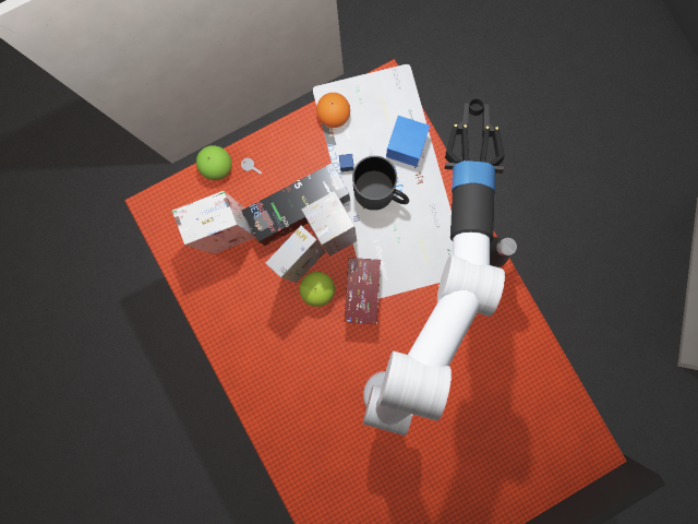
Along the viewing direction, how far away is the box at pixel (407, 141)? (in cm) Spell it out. One hundred two centimetres.
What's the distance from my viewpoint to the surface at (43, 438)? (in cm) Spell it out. One hundred seventy-one centimetres.
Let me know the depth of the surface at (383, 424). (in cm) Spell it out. Eighty-four centimetres.
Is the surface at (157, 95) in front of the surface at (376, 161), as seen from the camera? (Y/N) N.
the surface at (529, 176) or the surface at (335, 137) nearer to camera The surface at (335, 137).
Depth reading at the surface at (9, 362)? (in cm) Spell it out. One hundred seventy-four centimetres.
